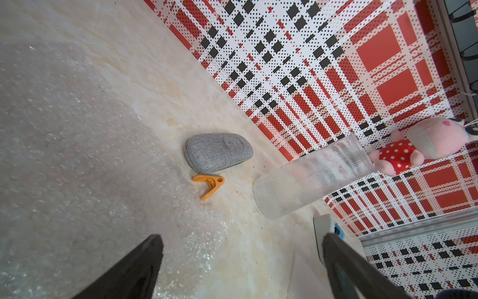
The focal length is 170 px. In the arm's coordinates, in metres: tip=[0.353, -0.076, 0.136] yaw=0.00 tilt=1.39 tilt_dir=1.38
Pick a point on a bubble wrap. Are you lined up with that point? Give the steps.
Bubble wrap: at (95, 189)
Where the gripper would land if lowered straight down: (146, 282)
Gap right in the picture ≈ -0.074 m
Gap up in the picture ≈ 0.057 m
Picture right, in the arm's axes = (cos(yaw), sin(yaw)) = (cos(0.00), sin(0.00)) = (1.000, 0.000)
Picture up, in the arm's axes = (-sin(yaw), cos(yaw)) = (0.000, 1.000)
Move = gap right * picture right + gap up * picture up = -0.074 * (1.000, 0.000) + 0.057 * (0.000, 1.000) = (-0.074, 0.057) m
Target = tip + move = (0.353, -0.076) + (-0.074, 0.057) = (0.279, -0.019) m
Distance to move = sqrt((-0.074)^2 + 0.057^2) = 0.093 m
Lined up (within 0.02 m)? 0.093 >= 0.02, so no
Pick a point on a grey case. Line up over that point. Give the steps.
Grey case: at (213, 152)
Where the gripper would land if lowered straight down: (146, 282)
Gap right in the picture ≈ 0.024 m
Gap up in the picture ≈ 0.150 m
Picture right, in the arm's axes = (cos(yaw), sin(yaw)) = (cos(0.00), sin(0.00)) = (1.000, 0.000)
Picture up, in the arm's axes = (-sin(yaw), cos(yaw)) = (0.000, 1.000)
Move = gap right * picture right + gap up * picture up = 0.024 * (1.000, 0.000) + 0.150 * (0.000, 1.000) = (0.024, 0.150) m
Target = tip + move = (0.353, -0.076) + (0.024, 0.150) = (0.377, 0.074) m
Distance to move = sqrt(0.024^2 + 0.150^2) = 0.152 m
Lined up before the move (within 0.02 m)? 0.152 >= 0.02, so no
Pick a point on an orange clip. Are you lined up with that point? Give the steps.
Orange clip: at (214, 181)
Where the gripper would land if lowered straight down: (146, 282)
Gap right in the picture ≈ 0.050 m
Gap up in the picture ≈ 0.124 m
Picture right, in the arm's axes = (cos(yaw), sin(yaw)) = (cos(0.00), sin(0.00)) = (1.000, 0.000)
Picture up, in the arm's axes = (-sin(yaw), cos(yaw)) = (0.000, 1.000)
Move = gap right * picture right + gap up * picture up = 0.050 * (1.000, 0.000) + 0.124 * (0.000, 1.000) = (0.050, 0.124) m
Target = tip + move = (0.353, -0.076) + (0.050, 0.124) = (0.403, 0.048) m
Distance to move = sqrt(0.050^2 + 0.124^2) = 0.134 m
Lined up (within 0.02 m)? 0.134 >= 0.02, so no
